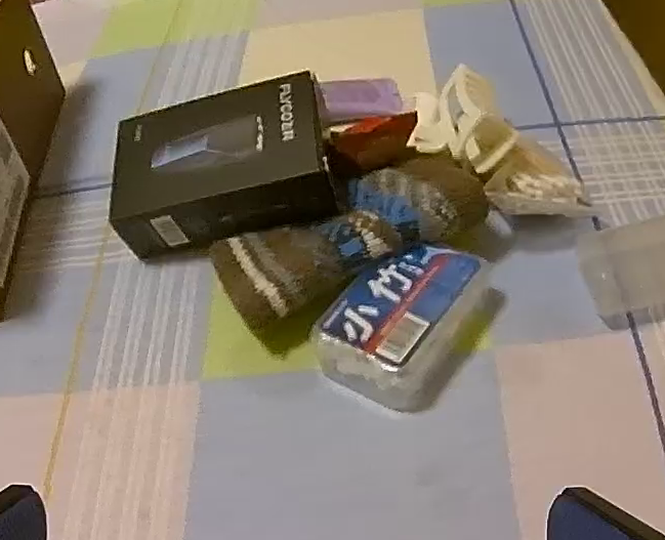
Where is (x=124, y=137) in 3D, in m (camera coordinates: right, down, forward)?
(-0.126, -0.081, 0.451)

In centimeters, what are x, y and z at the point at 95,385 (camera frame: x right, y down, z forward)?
(-12.6, 6.1, 39.2)

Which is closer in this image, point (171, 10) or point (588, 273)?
point (588, 273)

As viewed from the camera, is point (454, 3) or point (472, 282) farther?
point (454, 3)

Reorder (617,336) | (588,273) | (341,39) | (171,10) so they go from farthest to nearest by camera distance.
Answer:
1. (171,10)
2. (341,39)
3. (588,273)
4. (617,336)

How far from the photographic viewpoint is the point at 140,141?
44.5 cm

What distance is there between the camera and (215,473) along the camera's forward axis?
13.62 inches

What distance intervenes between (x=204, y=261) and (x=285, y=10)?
0.955 feet

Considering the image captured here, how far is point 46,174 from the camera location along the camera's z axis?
20.82 inches

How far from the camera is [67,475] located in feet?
1.163

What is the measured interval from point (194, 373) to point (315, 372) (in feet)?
0.209

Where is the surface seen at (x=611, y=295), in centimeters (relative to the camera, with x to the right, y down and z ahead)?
(14.6, 1.2, 38.4)

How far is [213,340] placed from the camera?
403 mm

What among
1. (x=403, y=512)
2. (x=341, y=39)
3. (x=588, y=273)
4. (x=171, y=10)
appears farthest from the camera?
(x=171, y=10)

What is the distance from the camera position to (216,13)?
648 mm

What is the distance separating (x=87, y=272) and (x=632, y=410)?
0.321 m

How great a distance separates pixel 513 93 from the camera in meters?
0.514

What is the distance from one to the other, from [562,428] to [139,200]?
25.7 centimetres

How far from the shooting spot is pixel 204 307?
42.1 cm

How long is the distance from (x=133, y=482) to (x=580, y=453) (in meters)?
0.210

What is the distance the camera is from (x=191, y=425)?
0.368 m

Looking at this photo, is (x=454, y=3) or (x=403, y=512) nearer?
(x=403, y=512)

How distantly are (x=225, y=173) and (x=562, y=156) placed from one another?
0.690ft
